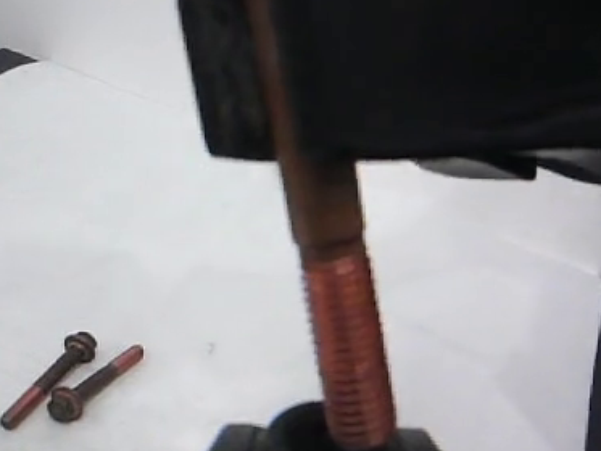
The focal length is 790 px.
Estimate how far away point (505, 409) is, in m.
0.529
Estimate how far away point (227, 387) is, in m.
0.485
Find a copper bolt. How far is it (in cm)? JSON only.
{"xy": [79, 347], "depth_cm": 46.4}
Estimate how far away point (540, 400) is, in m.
0.546
